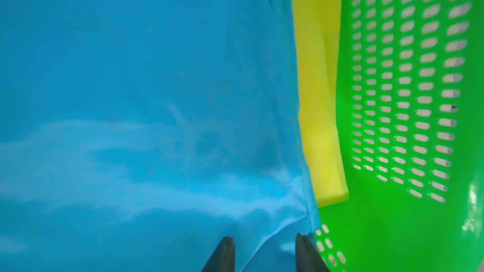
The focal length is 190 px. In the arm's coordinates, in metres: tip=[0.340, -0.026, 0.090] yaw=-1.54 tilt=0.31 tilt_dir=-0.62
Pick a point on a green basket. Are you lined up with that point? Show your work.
Green basket: at (439, 17)
Where the gripper would land: (255, 187)
Offset right in the image ≈ 0.089 m
Offset up in the image ≈ 0.101 m
Image right, in the arm's axes = (cos(yaw), sin(yaw)) = (cos(-1.54), sin(-1.54)) = (0.031, -1.000)
Image up, in the arm's axes = (-sin(yaw), cos(yaw)) = (1.000, 0.031)
Move = offset right * image right + offset up * image up = 0.089 * (0.031, -1.000) + 0.101 * (1.000, 0.031) = (0.104, -0.086) m
Goal = tip + move = (0.340, -0.026) + (0.104, -0.086) = (0.444, -0.112) m
Distance to move = sqrt(0.104^2 + (-0.086)^2) = 0.135 m
Lined up (within 0.02 m)? 0.135 >= 0.02, so no
